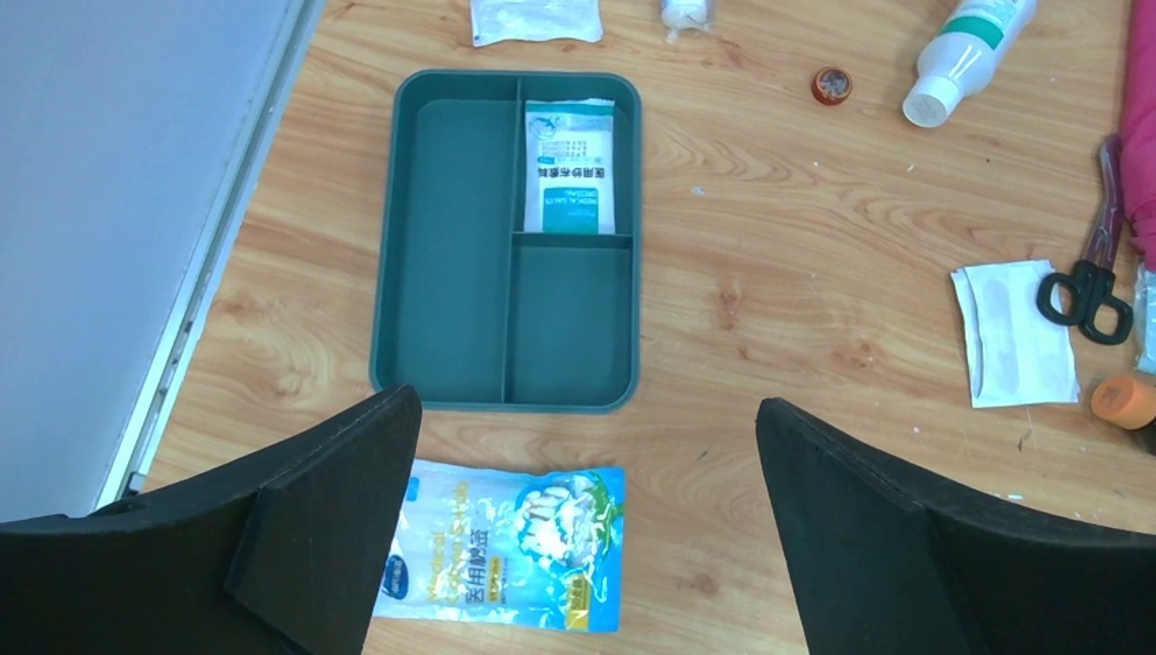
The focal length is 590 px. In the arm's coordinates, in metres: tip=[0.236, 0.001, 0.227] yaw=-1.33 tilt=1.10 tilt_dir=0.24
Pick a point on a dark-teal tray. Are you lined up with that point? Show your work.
Dark-teal tray: at (507, 303)
Spot straight below the gripper: (586, 442)
Error right in the image ≈ -0.049 m
Error up in the image ≈ 0.080 m
Image right, in the arm's axes = (cos(yaw), sin(yaw)) = (cos(-1.33), sin(-1.33)) = (0.238, -0.971)
Image up, in the arm's axes = (-sin(yaw), cos(yaw)) = (0.971, 0.238)
Move = error right × image right + error up × image up = -0.049 × (0.238, -0.971) + 0.080 × (0.971, 0.238) = (0.066, 0.067) m
Goal = tip + move = (0.236, 0.001) + (0.066, 0.067) = (0.302, 0.068) m
Distance to move = √(0.066² + 0.067²) = 0.094 m
Lined up (within 0.02 m)? 0.094 ≥ 0.02, so no
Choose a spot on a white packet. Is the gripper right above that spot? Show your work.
White packet: at (571, 123)
Spot straight below the gripper: (586, 442)
Error right in the image ≈ -0.014 m
Error up in the image ≈ 0.209 m
Image right, in the arm's axes = (cos(yaw), sin(yaw)) = (cos(-1.33), sin(-1.33)) = (0.238, -0.971)
Image up, in the arm's axes = (-sin(yaw), cos(yaw)) = (0.971, 0.238)
Move = error right × image right + error up × image up = -0.014 × (0.238, -0.971) + 0.209 × (0.971, 0.238) = (0.200, 0.063) m
Goal = tip + move = (0.236, 0.001) + (0.200, 0.063) = (0.436, 0.064) m
Distance to move = √(0.200² + 0.063²) = 0.210 m
Lined up (within 0.02 m)? 0.210 ≥ 0.02, so no
